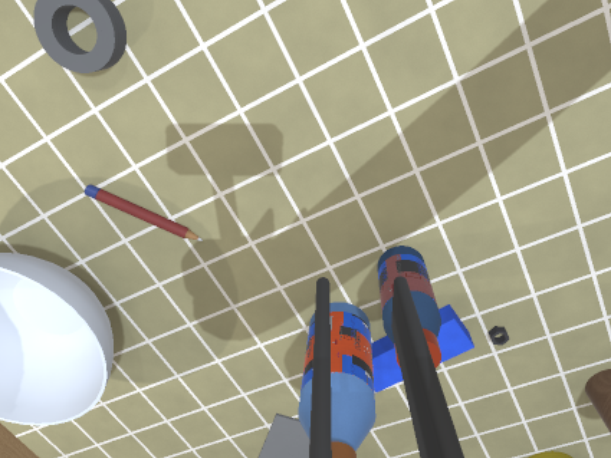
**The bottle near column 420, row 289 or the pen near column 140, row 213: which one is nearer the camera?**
the bottle

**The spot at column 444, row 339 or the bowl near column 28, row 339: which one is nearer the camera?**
the spot at column 444, row 339

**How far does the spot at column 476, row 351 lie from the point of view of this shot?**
43.7 centimeters

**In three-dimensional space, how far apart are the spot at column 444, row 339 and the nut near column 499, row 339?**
6.3 centimeters

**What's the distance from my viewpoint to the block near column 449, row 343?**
40.6 centimeters

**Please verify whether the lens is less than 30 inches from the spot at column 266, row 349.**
yes

